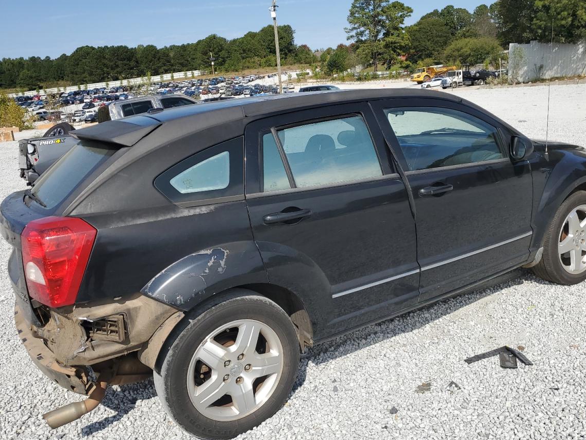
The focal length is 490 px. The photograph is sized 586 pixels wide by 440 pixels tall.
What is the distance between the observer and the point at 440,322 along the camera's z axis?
149 inches

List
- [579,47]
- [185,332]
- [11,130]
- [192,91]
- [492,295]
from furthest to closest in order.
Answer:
[192,91]
[579,47]
[11,130]
[492,295]
[185,332]

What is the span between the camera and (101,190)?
7.98 ft

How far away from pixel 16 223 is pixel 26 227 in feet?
0.80

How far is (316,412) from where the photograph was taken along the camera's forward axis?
9.55 feet

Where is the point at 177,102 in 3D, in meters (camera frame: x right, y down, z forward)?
(-3.46, -3.51, 14.84)

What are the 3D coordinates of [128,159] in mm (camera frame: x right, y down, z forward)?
(-837, -309, 2531)

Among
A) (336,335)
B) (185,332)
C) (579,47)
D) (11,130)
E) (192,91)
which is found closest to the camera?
(185,332)

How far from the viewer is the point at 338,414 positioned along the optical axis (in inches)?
113

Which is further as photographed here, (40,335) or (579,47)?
(579,47)

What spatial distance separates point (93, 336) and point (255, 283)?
83 centimetres

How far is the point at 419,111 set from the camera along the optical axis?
11.3 ft

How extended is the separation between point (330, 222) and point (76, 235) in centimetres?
134

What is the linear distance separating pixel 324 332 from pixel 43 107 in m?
63.6

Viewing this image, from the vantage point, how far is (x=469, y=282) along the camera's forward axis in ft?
11.7

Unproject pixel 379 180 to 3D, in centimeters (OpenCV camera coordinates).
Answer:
(54, -25, 309)

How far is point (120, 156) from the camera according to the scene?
100 inches

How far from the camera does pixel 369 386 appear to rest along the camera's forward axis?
10.2 feet

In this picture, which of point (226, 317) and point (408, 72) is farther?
point (408, 72)

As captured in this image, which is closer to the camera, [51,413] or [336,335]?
[51,413]

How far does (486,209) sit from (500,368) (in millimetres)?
1098

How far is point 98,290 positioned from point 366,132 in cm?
184

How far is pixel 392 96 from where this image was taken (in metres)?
3.32
